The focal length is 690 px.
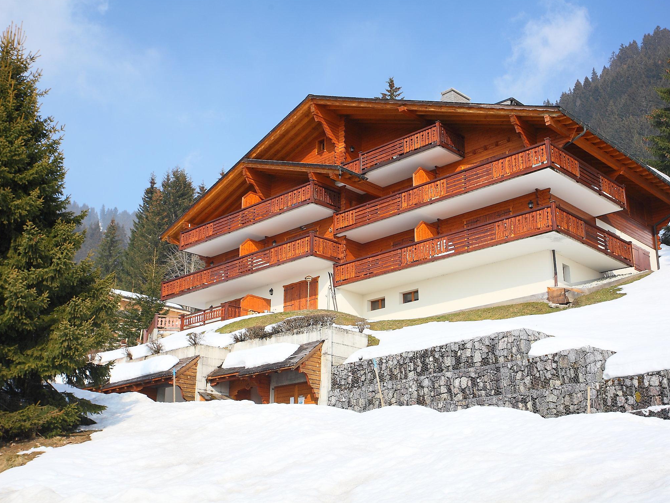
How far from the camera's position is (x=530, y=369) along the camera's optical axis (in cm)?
1571

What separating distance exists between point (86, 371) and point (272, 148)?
21767 mm

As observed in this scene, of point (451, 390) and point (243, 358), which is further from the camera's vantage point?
point (243, 358)

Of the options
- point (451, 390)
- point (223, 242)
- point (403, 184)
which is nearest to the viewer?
point (451, 390)

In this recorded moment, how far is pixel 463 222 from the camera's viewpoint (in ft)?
90.2

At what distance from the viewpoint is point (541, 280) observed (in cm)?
2452

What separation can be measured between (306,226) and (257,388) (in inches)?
427

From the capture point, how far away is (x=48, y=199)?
50.6 feet

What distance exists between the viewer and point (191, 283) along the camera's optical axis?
35422 mm

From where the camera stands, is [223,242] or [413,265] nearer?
[413,265]

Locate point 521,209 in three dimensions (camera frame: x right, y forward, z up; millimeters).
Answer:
(6948, 25813, 1584)

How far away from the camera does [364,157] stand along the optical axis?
100.0 feet

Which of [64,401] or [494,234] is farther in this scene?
[494,234]

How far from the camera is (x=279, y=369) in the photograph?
20304 millimetres

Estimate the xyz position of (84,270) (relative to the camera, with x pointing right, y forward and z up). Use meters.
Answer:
(-5.49, 15.21, -0.41)

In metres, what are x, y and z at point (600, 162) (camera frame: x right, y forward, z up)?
(10.58, 27.55, 3.53)

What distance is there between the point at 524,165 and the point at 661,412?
42.9 feet

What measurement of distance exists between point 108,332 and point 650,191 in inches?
939

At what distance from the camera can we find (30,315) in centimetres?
1403

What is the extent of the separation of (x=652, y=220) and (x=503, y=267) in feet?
33.2

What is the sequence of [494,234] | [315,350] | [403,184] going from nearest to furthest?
1. [315,350]
2. [494,234]
3. [403,184]

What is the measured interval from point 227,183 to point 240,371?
16435 millimetres

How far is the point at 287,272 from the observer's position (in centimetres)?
3182
